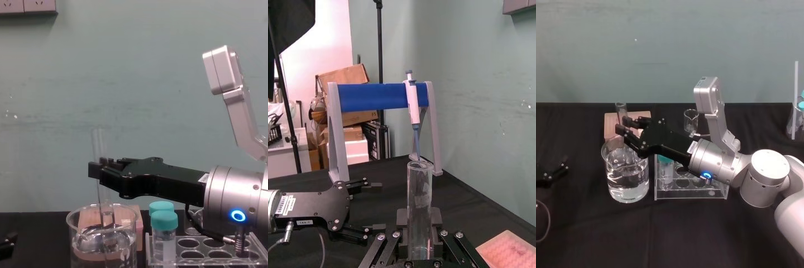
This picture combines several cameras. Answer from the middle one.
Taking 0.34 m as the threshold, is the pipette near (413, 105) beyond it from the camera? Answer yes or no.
Yes
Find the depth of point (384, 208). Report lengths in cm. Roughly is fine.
51
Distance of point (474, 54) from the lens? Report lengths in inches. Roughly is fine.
35
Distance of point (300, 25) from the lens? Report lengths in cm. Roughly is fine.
105
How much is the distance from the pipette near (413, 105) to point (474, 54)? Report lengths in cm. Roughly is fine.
46
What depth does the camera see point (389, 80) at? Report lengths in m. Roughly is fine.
1.67
